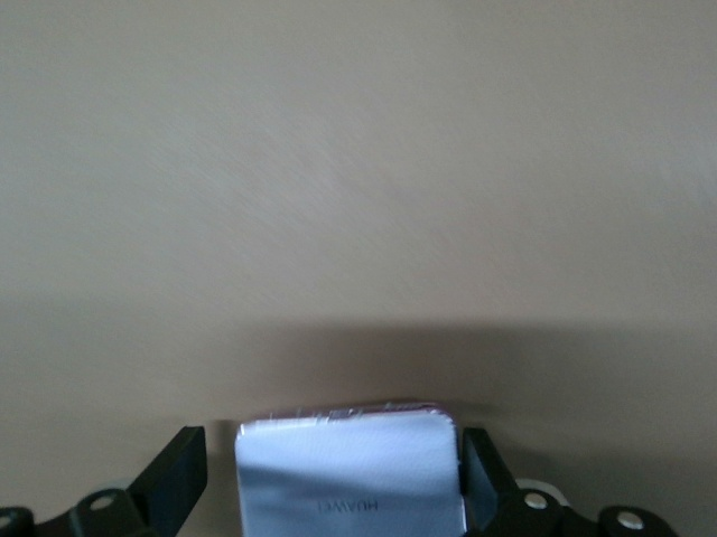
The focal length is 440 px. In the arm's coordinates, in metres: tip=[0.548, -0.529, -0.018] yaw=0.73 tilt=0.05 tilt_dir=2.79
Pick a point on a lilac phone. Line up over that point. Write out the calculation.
Lilac phone: pixel (347, 476)
Spot straight below the gripper: (334, 437)
Offset right in the image ≈ 0.006 m
Offset up in the image ≈ -0.003 m
Image right, in the arm's axes = (cos(yaw), sin(yaw)) = (cos(0.73), sin(0.73)) = (0.745, 0.667)
Image up, in the arm's axes = (-sin(yaw), cos(yaw)) = (-0.667, 0.745)
Move = offset right * image right + offset up * image up = 0.006 * (0.745, 0.667) + (-0.003) * (-0.667, 0.745) = (0.006, 0.002) m
Target = tip + move = (0.548, -0.529) + (0.006, 0.002) = (0.554, -0.527) m
Length of the move = sqrt(0.006^2 + 0.002^2) = 0.006 m
Already lined up (within 0.02 m)? 0.006 < 0.02, so yes
